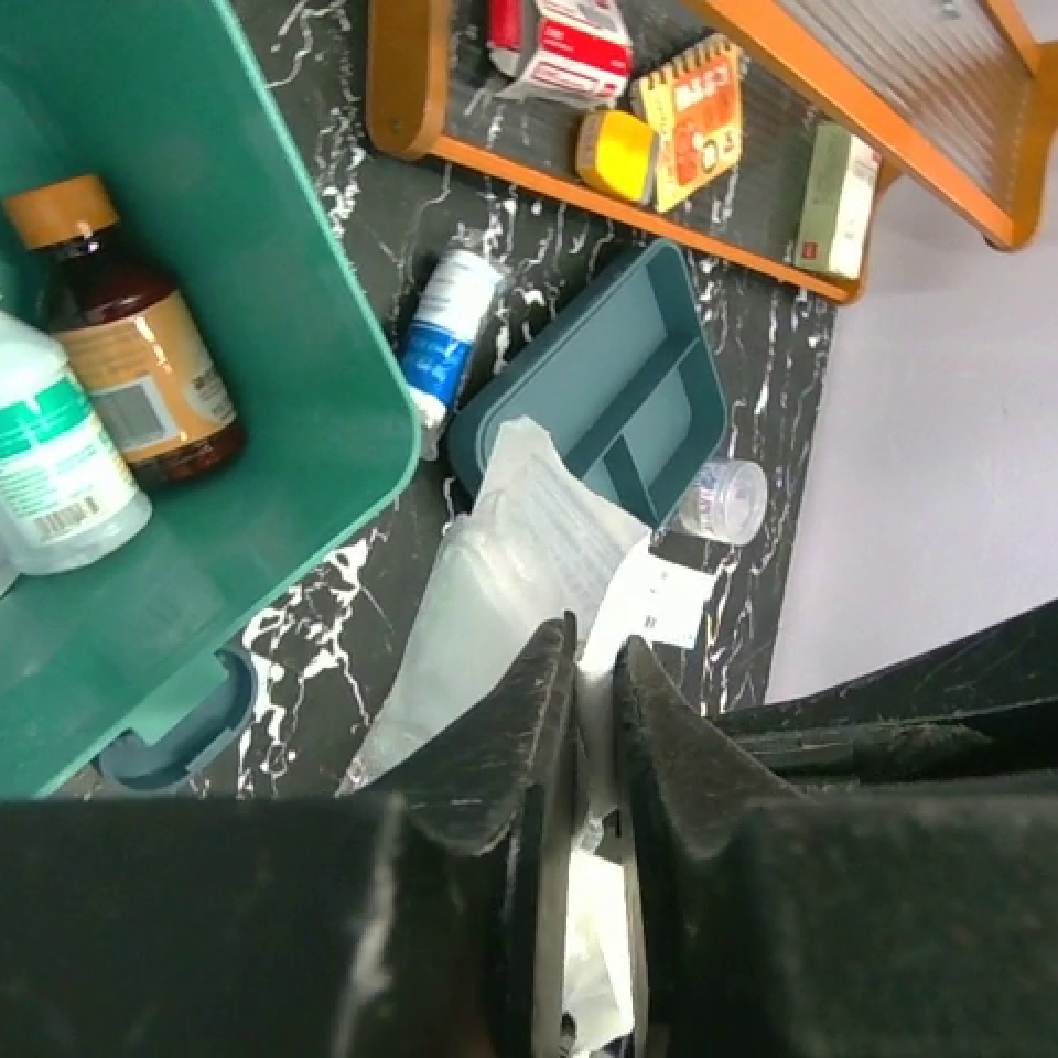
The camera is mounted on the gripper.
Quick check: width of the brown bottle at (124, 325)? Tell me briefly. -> Best guess: 0.038 m.
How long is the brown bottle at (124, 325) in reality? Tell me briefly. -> It comes to about 0.099 m.
